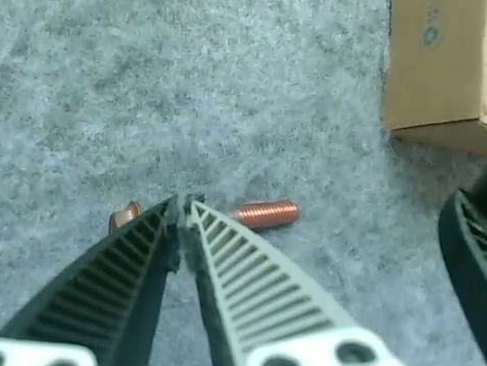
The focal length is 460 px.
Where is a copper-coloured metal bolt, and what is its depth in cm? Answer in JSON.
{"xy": [254, 215], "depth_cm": 17.7}
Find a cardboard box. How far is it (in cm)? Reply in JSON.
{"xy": [443, 97], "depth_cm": 17.8}
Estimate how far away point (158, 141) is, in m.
0.17
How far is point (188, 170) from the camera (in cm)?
17.8
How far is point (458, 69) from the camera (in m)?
0.17
